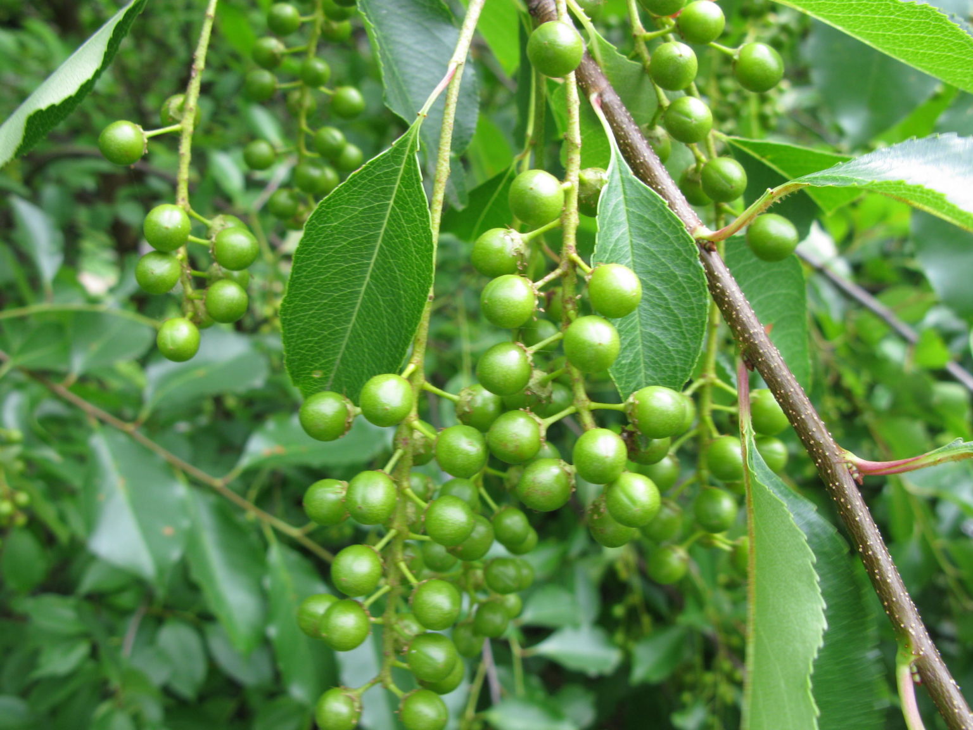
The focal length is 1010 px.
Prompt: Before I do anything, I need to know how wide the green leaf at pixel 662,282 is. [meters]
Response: 0.016 m or so.

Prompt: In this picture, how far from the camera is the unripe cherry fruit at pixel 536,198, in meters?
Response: Close to 0.141 m.

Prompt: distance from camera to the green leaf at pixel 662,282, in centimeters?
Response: The depth is 14.9 cm.

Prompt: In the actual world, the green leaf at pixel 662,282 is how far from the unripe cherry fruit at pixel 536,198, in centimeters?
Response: It's about 2.3 cm.

